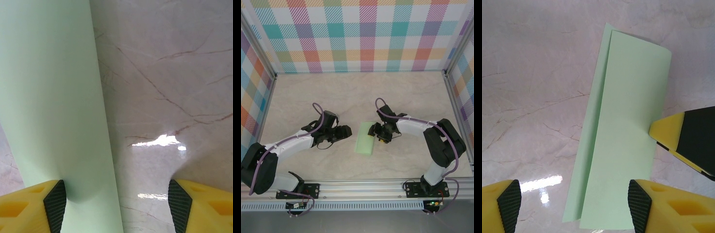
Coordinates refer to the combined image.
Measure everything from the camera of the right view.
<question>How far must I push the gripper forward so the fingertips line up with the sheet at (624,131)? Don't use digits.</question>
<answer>Eleven centimetres</answer>
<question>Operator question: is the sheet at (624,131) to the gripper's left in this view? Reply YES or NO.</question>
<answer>NO</answer>
